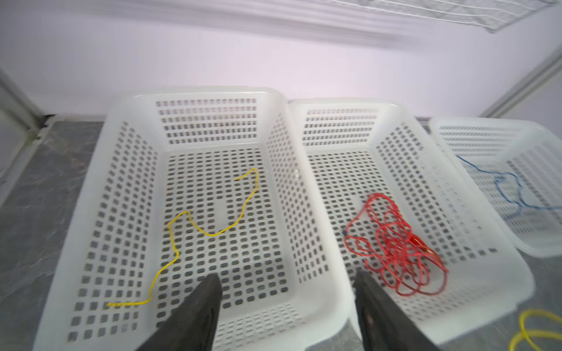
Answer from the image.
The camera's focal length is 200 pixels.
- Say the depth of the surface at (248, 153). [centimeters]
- approx. 39.9 centimeters
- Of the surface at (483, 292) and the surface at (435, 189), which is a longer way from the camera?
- the surface at (435, 189)
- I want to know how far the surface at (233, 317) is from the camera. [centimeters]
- approx. 25.1 centimeters
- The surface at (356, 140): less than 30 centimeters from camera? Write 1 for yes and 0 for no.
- 0
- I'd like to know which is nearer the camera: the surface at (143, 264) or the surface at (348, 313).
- the surface at (348, 313)
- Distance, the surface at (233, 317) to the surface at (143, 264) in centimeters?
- approx. 13.6 centimeters
